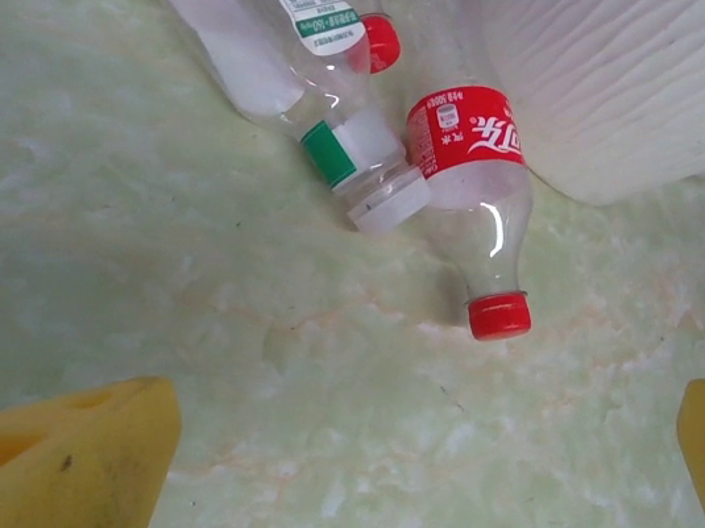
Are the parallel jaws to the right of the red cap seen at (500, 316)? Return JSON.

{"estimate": false}

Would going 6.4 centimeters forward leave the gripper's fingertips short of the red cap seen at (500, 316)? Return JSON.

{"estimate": true}

